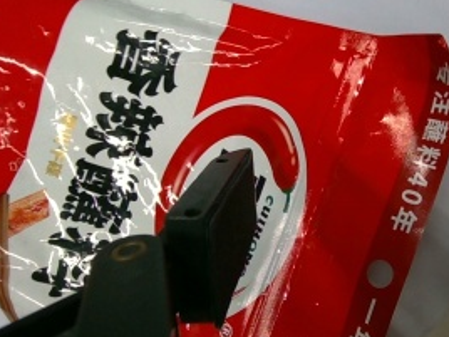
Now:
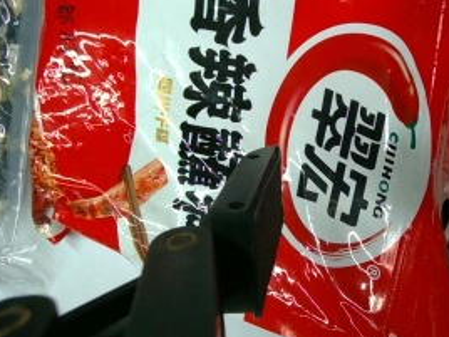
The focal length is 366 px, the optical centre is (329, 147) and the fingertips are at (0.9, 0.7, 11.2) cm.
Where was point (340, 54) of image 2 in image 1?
[240, 121]
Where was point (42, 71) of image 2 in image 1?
out of view
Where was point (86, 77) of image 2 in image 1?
out of view
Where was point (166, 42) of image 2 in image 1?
[78, 82]
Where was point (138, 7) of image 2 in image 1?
[55, 45]
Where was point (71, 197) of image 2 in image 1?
out of view
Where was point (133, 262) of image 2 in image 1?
out of view
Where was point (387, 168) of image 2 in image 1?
[259, 228]
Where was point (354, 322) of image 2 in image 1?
out of view
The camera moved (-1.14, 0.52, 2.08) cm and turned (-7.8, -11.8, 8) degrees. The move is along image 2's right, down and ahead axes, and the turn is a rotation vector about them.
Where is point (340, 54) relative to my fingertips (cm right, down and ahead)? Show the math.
Match in image 1: (240, 121)
Lens distortion: small
With the camera's turn undone = (240, 121) rotated by (7.8, 11.8, -8) degrees = (310, 79)
Shift in x = 310 − 340 = -30 px
Pixels from centre = 310 − 329 = -19 px
Depth = (focal length × move right − pixels from centre × move ahead) ÷ shift = (366 × (-1.14) − (-19) × 2.08) ÷ (-30) = (-417.24 − (-39.52)) ÷ (-30) = -377.72 ÷ (-30) = 12.6 cm
Right of the camera = (x − centre x) × depth ÷ focal length = (340 − 329) × 12.6 ÷ 366 = 0.4 cm
Down from the camera = (y − centre y) × depth ÷ focal length = (54 − 147) × 12.6 ÷ 366 = -3.2 cm
Offset = (right, down, depth) − fingertips = (0.4, -3.2, 12.6) − (0.9, 0.7, 11.2) = (-0.5, -3.9, 1.4) cm
Between the fingers? no
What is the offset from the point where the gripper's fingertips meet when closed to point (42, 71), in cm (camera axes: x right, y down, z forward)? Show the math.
Match in image 1: out of view, so can't triangulate
Depth by eye ≈ 14.7 cm
Right of the camera ≈ -11.7 cm
Down from the camera ≈ -3.1 cm
Offset = (right, down, depth) − fingertips = (-11.7, -3.1, 14.7) − (0.9, 0.7, 11.2) = (-12.6, -3.8, 3.5) cm
Between the fingers? no
